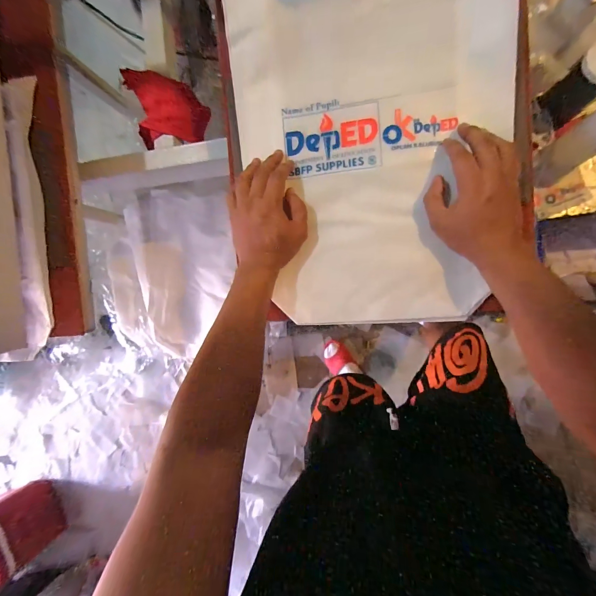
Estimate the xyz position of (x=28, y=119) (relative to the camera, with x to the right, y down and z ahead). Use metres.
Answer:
(-0.420, -0.278, 0.466)

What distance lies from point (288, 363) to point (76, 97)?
4.832 ft

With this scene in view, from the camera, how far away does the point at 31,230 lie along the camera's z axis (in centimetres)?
48.0

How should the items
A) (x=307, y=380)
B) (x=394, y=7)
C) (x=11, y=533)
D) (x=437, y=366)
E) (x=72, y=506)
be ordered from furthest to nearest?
(x=72, y=506), (x=11, y=533), (x=307, y=380), (x=437, y=366), (x=394, y=7)

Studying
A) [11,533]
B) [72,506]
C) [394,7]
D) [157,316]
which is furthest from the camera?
[72,506]

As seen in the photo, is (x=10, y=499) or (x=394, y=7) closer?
(x=394, y=7)

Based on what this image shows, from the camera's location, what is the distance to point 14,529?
1.609m

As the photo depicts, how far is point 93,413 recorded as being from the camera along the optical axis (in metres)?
1.650

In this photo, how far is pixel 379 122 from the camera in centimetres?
39.7

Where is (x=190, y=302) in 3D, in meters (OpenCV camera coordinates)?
(-0.303, 0.012, 0.846)

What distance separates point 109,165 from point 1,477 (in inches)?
84.72

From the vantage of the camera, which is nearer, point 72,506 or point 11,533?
point 11,533

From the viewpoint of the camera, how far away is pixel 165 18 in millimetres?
553

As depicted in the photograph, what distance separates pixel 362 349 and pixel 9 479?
219.1cm

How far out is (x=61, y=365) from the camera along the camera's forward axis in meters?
1.504

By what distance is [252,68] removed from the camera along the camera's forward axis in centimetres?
40.8

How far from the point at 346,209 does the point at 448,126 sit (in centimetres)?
16.1

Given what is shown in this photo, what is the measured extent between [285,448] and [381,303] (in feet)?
4.218

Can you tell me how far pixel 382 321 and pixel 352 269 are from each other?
8.5cm

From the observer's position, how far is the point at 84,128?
134.9 cm

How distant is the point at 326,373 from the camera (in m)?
1.368

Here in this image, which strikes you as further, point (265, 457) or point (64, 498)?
point (64, 498)

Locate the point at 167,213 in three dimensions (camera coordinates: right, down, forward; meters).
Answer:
(-0.348, -0.224, 0.796)
